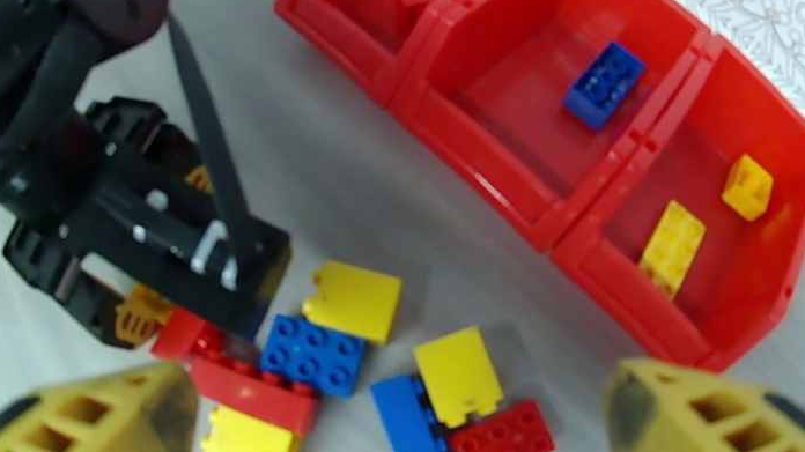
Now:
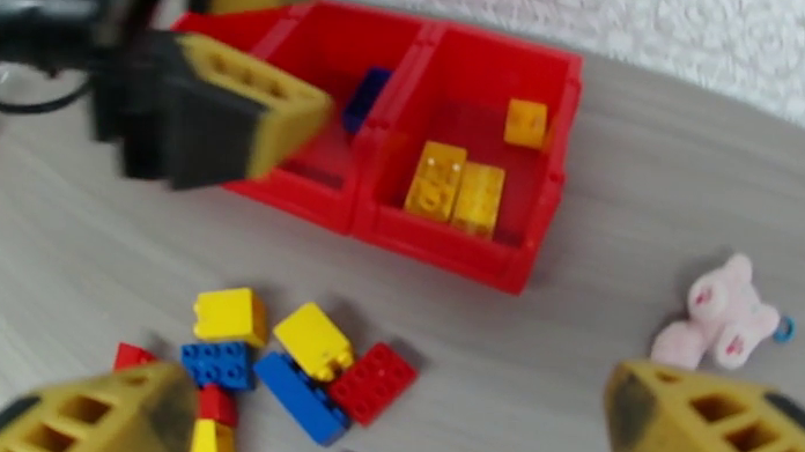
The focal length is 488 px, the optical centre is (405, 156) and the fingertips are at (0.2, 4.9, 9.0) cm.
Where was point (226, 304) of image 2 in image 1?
[361, 290]
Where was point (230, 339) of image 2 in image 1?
[349, 334]
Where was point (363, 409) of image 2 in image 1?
out of view
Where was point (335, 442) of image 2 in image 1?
out of view
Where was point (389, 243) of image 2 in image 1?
[584, 281]
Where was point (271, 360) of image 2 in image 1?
[396, 382]
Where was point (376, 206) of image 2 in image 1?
[599, 239]
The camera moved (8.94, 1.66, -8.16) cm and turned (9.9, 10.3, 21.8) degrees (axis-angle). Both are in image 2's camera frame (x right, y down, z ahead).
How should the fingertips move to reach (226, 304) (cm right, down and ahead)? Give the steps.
Match in image 1: (361, 290)
Lens distortion: too large to triangulate
Depth by eye: about 29.1 cm
Right of the camera: about -11.8 cm
Down from the camera: about 9.7 cm
From the fingertips = (right, down, depth) - fingertips = (-11.8, 9.7, 29.1) - (0.2, 4.9, 9.0) = (-12.0, 4.8, 20.1) cm
Would the fingertips close on that exact spot? no
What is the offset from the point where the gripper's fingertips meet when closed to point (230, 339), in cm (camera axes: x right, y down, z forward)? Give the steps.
Match in image 1: (349, 334)
Lens distortion: too large to triangulate
Depth by eye: about 28.5 cm
Right of the camera: about -11.4 cm
Down from the camera: about 11.9 cm
From the fingertips = (right, down, depth) - fingertips = (-11.4, 11.9, 28.5) - (0.2, 4.9, 9.0) = (-11.6, 7.0, 19.5) cm
Would the fingertips close on that exact spot? no
